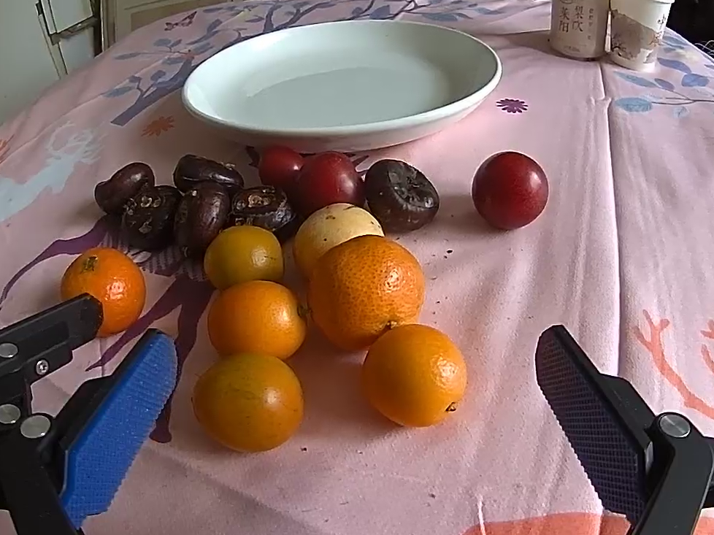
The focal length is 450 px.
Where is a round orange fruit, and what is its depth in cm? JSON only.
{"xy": [369, 282], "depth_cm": 16.2}
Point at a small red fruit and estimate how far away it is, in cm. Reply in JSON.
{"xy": [510, 187], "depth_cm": 21.8}
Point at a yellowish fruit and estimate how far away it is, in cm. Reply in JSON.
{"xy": [336, 223], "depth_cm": 20.2}
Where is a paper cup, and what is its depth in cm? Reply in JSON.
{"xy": [640, 9], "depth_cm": 35.0}
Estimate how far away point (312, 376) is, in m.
0.174
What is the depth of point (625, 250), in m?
0.207
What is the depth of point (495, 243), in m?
0.226
